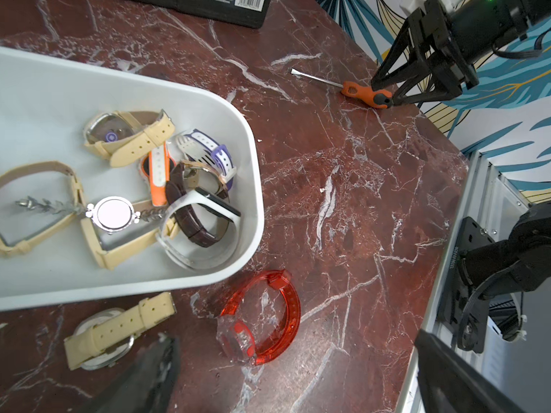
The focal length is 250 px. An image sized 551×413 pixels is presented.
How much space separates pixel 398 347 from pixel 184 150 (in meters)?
0.30

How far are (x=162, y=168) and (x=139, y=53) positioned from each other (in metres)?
0.18

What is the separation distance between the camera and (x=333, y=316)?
25.7cm

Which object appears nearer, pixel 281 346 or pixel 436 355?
pixel 436 355

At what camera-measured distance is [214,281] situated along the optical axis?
17.0 centimetres

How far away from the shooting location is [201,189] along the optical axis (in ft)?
0.68

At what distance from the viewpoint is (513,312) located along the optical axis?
0.34m

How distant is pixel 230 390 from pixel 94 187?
198mm

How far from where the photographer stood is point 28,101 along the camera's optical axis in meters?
0.21

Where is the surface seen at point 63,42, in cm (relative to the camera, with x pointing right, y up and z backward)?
(-22.1, 16.1, -27.8)

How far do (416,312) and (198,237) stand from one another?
0.901 ft

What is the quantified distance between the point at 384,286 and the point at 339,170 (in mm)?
156

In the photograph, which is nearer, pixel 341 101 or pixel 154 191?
pixel 154 191

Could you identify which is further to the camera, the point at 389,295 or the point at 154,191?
the point at 389,295

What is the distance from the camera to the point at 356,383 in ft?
0.78

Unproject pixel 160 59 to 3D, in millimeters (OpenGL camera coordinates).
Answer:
(-139, 168, -313)

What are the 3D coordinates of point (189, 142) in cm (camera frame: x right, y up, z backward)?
(-8.0, 5.6, -24.0)

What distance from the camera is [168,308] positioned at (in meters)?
0.17

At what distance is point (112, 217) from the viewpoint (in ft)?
0.67

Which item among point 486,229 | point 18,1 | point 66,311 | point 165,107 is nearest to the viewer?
point 66,311

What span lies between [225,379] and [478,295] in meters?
0.33

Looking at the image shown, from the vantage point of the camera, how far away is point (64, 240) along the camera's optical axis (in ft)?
0.68

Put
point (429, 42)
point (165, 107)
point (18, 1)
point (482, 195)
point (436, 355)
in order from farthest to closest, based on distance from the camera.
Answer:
point (482, 195)
point (18, 1)
point (429, 42)
point (165, 107)
point (436, 355)
